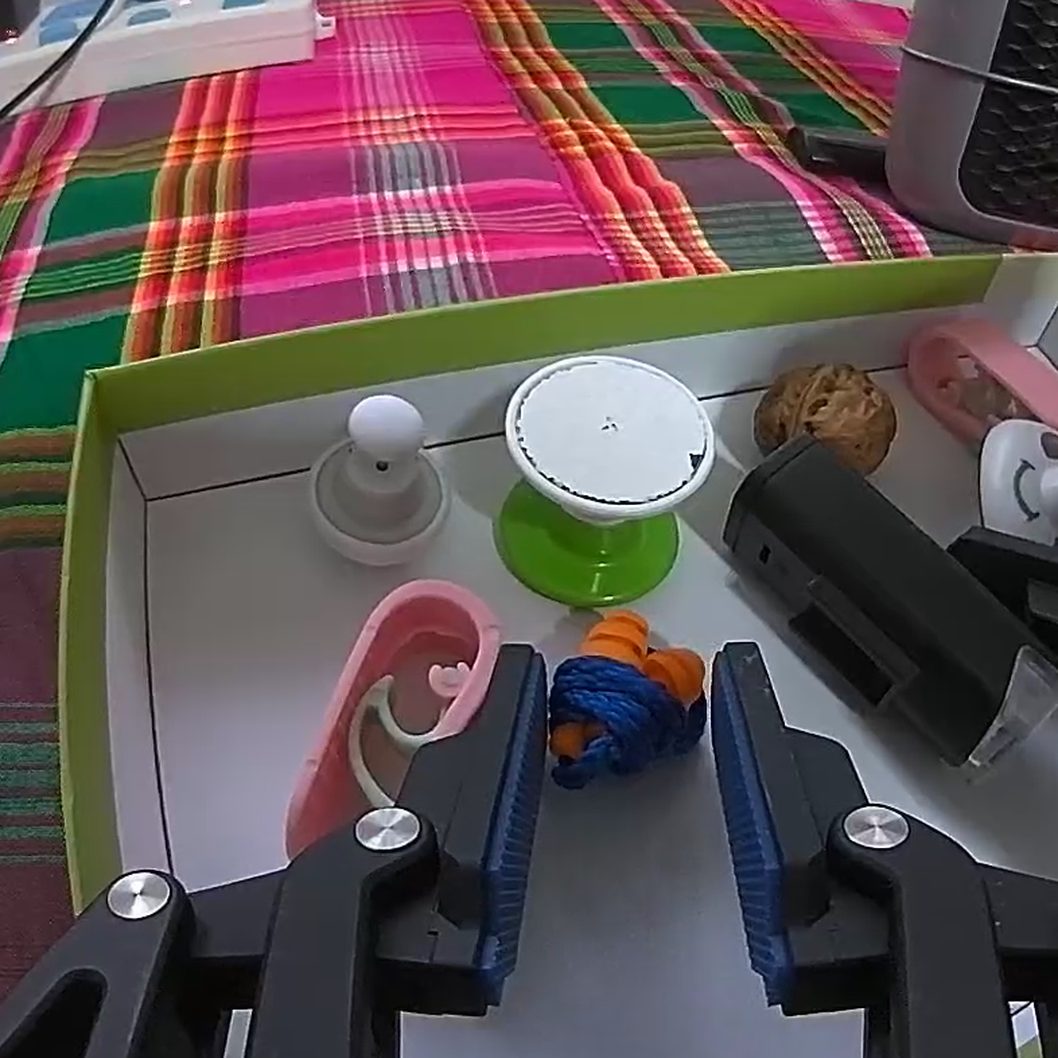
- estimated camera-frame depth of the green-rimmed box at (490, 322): 14.6 centimeters
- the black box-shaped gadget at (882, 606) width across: 2.7 centimeters
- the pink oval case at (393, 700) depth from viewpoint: 11.4 centimeters
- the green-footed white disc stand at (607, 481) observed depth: 12.5 centimeters
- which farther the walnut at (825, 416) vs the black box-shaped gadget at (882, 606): The walnut
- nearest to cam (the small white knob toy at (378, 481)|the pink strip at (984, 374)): The small white knob toy
